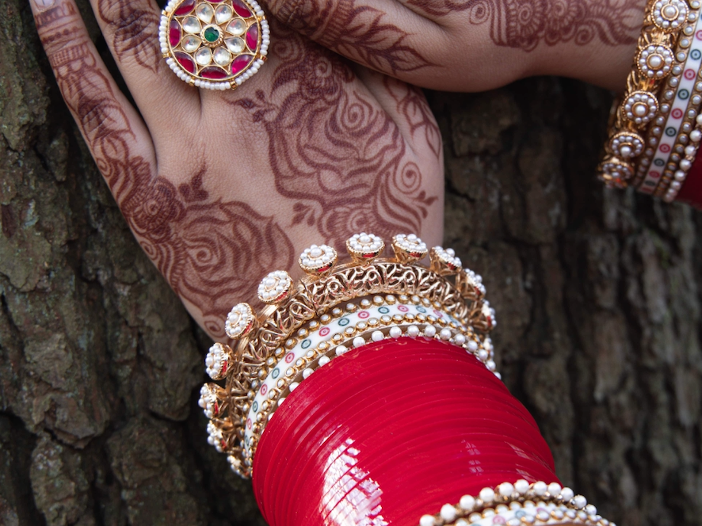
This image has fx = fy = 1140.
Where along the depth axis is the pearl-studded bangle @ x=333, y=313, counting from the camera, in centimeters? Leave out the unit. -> 29.3
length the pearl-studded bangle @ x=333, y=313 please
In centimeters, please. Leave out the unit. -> 7.5
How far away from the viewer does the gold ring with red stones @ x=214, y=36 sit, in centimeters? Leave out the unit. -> 30.3
